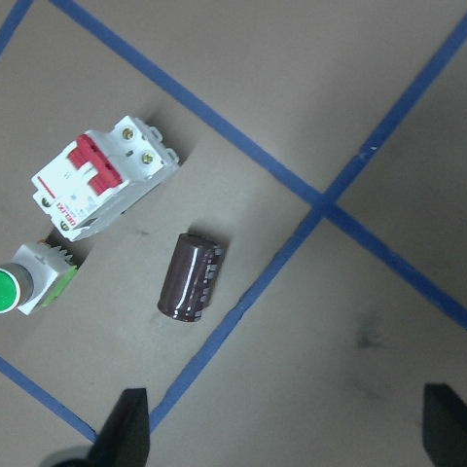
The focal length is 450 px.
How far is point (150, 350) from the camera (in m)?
0.32
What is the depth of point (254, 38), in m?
0.28
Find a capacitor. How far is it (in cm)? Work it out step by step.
Pixel: (193, 268)
Opposite edges: (177, 319), (203, 236)
Size in pixels = √((203 - 177)² + (319 - 236)²) = 87 px
True size ≈ 5.5 cm
Distance from the camera = focal length · true size / size in pixels = 450 · 5.5 / 87 = 28.4 cm
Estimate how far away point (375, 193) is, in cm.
28.9
